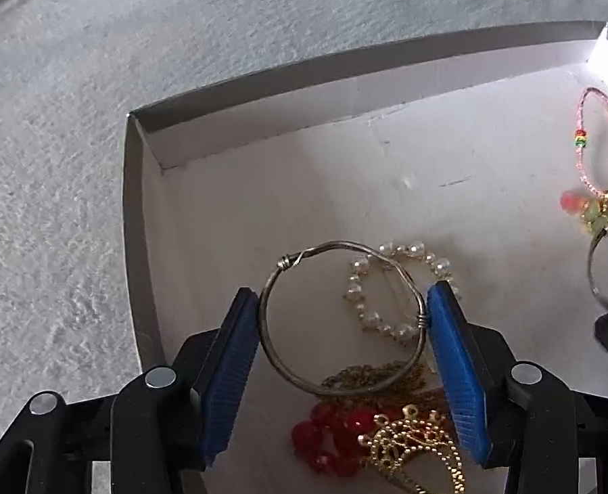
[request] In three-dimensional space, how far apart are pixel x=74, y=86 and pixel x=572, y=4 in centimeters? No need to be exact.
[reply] It comes to 43 cm.
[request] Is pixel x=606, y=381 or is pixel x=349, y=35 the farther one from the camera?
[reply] That's pixel x=349, y=35.
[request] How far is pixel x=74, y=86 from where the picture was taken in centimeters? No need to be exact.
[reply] About 23 cm.
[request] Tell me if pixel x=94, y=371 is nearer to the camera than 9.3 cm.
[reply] no
